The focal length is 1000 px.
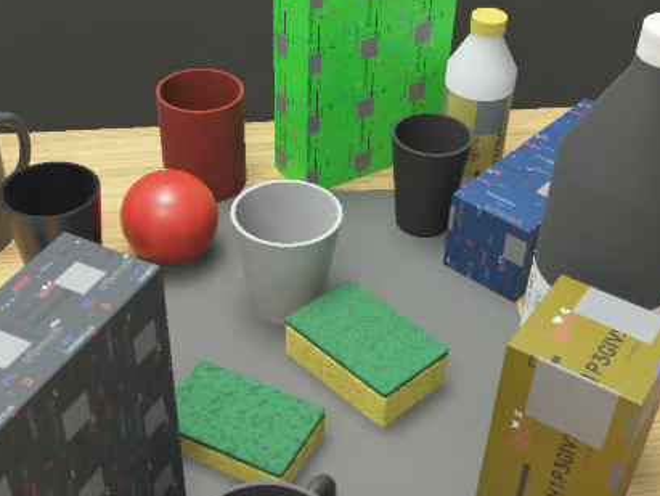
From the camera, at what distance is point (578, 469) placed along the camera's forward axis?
52.0 cm

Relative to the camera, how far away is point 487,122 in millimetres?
888

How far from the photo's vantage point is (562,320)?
0.518 m

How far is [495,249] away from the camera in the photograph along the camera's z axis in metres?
0.797

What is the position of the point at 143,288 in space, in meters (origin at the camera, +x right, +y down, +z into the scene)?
(-0.094, 0.020, 0.504)

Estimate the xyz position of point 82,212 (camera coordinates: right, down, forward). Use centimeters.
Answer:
(-17.5, -2.5, 71.2)

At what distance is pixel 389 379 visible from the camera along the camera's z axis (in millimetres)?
688

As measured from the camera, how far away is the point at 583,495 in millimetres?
528

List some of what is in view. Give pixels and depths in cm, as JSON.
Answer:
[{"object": "box", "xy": [358, 53], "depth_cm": 85.8}]

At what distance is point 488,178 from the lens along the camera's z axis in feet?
2.684

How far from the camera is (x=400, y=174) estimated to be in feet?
2.758
